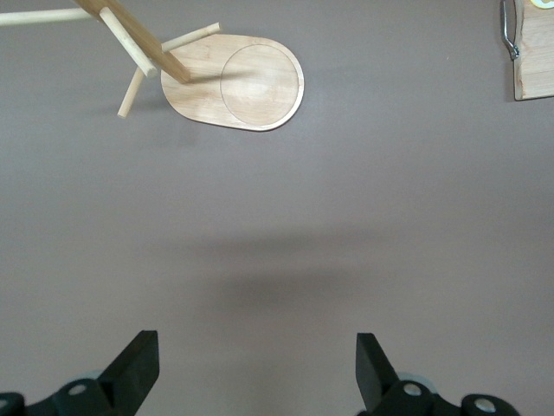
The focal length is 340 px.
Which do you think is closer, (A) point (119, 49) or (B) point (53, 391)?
(A) point (119, 49)

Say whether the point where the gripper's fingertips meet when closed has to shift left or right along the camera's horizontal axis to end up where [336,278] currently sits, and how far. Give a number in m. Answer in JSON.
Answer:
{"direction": "right", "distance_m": 0.105}

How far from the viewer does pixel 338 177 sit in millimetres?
535

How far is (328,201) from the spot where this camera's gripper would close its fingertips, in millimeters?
394

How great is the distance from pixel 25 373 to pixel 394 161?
0.733 m

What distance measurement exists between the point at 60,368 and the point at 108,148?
40.0cm

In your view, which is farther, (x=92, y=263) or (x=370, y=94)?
(x=92, y=263)

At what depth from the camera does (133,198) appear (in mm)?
544

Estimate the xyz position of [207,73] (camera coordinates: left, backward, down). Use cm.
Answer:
(11.0, -50.8, -21.0)

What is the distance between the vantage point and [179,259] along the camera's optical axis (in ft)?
1.829

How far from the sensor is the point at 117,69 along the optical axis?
51.5 cm

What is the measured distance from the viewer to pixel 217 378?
58.8cm

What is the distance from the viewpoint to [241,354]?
0.581 meters

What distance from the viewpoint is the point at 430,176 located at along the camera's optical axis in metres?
0.532

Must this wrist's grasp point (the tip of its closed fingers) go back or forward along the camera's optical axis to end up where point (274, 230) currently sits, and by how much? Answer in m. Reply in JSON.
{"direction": "forward", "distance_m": 0.384}

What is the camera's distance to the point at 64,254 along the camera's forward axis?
0.559 m

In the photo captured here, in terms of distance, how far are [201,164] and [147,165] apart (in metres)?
0.087

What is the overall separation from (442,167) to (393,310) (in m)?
0.249

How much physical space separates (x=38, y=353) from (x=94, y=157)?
36.3 centimetres

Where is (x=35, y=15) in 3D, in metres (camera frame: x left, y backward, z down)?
(0.209, -0.286, -0.168)

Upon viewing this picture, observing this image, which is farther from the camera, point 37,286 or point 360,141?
point 37,286

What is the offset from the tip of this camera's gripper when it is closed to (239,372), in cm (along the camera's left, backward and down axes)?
(6.1, -42.2, 21.9)

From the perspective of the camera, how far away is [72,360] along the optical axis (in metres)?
0.587

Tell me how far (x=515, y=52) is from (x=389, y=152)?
0.229 metres

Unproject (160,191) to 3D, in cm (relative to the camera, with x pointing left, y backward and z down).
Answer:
(19.3, -54.1, -3.3)
